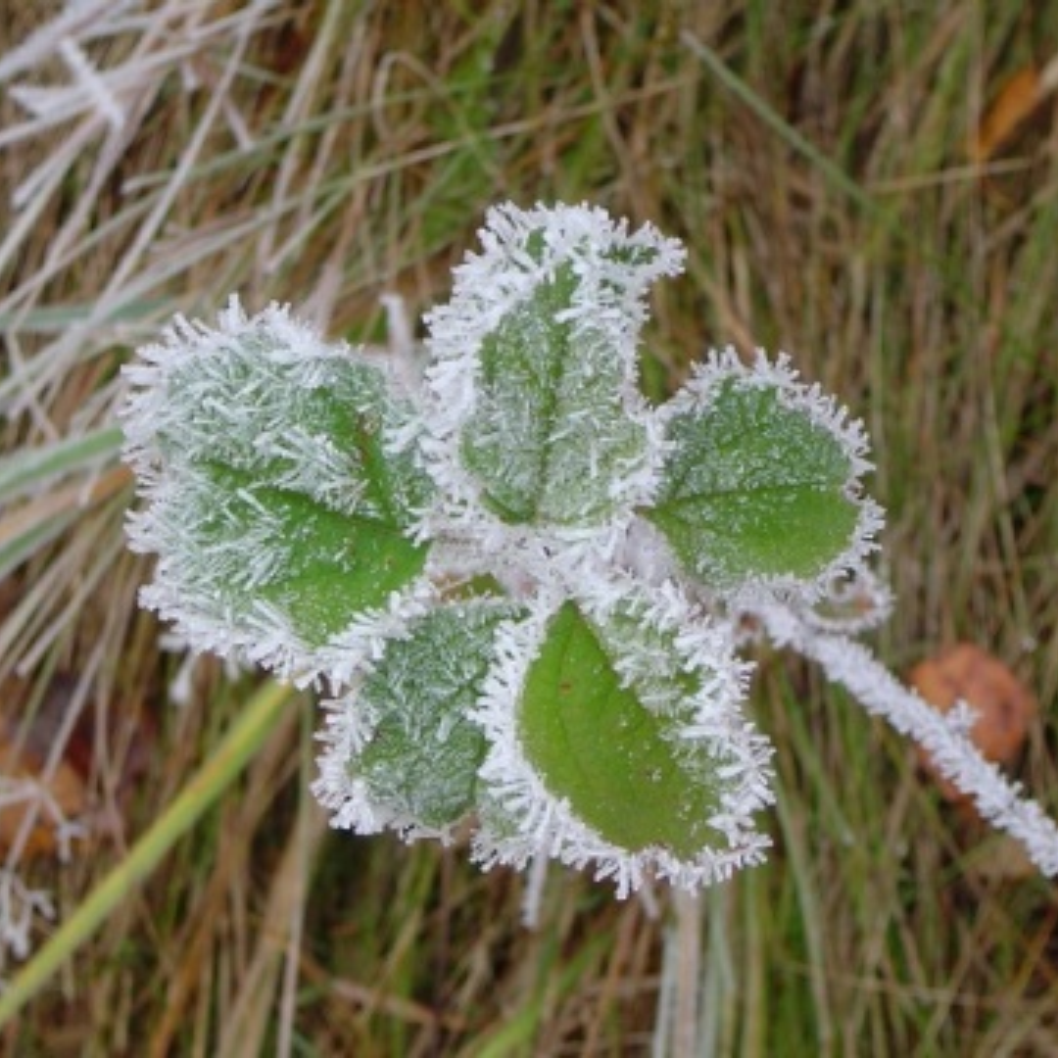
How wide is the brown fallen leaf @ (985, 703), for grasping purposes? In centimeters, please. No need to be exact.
My estimate is 2cm.

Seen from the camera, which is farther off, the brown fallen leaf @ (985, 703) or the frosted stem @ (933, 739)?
The more distant is the brown fallen leaf.

